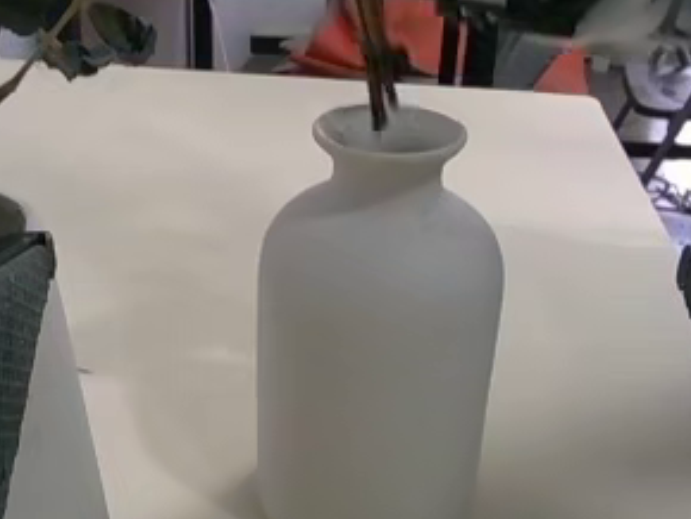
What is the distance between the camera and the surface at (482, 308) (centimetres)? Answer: around 26.7 centimetres
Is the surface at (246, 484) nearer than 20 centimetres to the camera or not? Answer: nope
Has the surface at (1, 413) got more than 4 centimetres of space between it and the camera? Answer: yep
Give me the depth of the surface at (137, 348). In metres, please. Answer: around 0.396 metres
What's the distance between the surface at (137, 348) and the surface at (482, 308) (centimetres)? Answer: around 18.3 centimetres
